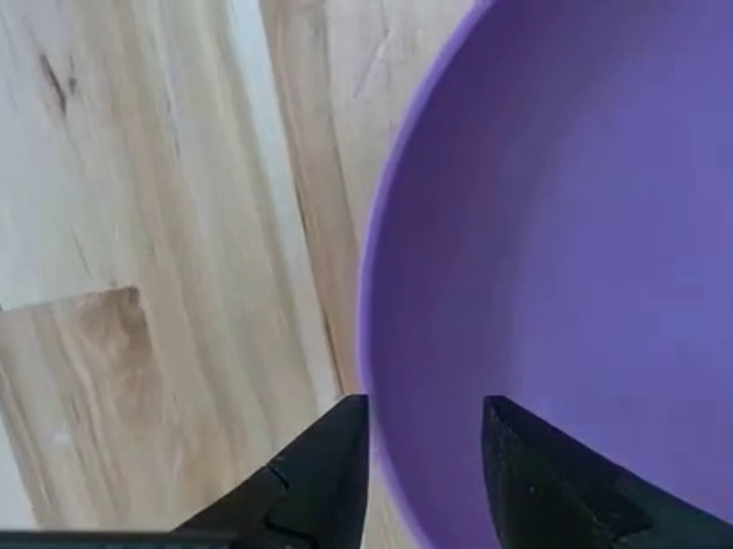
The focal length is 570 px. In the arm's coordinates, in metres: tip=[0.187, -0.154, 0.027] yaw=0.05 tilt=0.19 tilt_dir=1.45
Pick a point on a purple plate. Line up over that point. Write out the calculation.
Purple plate: at (654, 249)
Where the gripper would land: (421, 386)
Gap right in the picture ~ 0.063 m
Gap up in the picture ~ 0.031 m
Picture right, in the arm's axes = (cos(yaw), sin(yaw)) = (cos(0.05), sin(0.05)) = (0.999, 0.050)
Picture up, in the arm's axes = (-sin(yaw), cos(yaw)) = (-0.050, 0.999)
Move = gap right * picture right + gap up * picture up = 0.063 * (0.999, 0.050) + 0.031 * (-0.050, 0.999) = (0.061, 0.034) m
New position = tip + move = (0.187, -0.154) + (0.061, 0.034) = (0.248, -0.120) m
Distance to move = sqrt(0.061**2 + 0.034**2) = 0.070 m
Lined up already (within 0.02 m)? 0.070 >= 0.02, so no
